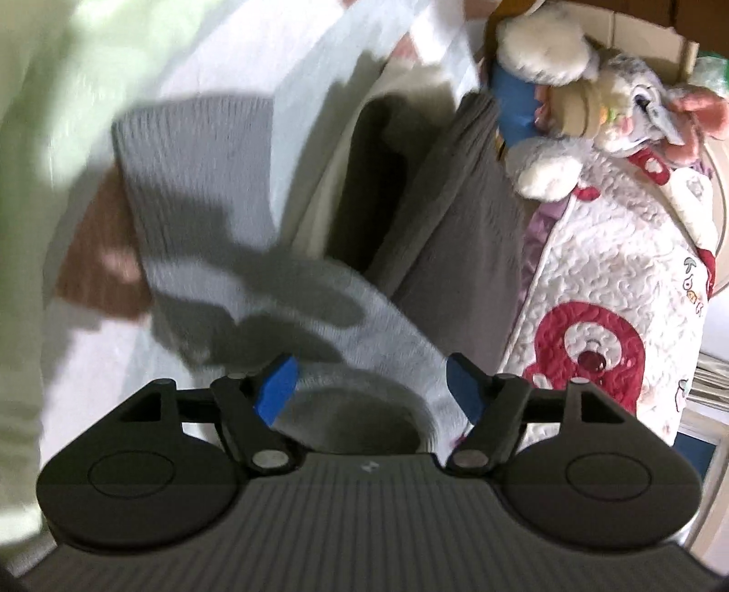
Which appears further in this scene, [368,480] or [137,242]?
[137,242]

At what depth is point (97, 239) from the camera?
101 mm

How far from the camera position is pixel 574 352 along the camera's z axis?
0.492 m

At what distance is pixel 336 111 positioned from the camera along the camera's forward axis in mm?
195

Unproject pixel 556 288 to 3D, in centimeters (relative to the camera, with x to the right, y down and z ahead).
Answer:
(33.0, 0.1, 53.7)

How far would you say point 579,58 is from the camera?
0.973ft

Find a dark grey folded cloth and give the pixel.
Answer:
(456, 219)

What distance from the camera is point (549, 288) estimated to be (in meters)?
0.541

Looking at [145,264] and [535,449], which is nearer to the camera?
[535,449]

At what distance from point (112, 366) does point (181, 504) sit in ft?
0.376

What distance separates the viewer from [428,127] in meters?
0.220

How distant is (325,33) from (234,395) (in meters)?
0.195

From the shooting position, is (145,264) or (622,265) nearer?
(145,264)

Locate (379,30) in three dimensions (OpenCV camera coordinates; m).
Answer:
(0.007, -0.188, 0.196)

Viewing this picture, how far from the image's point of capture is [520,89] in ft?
1.324

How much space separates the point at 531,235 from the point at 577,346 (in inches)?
8.46

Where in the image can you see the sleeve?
[219, 237]

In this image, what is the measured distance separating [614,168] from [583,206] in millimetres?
136

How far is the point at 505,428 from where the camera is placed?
0.070m
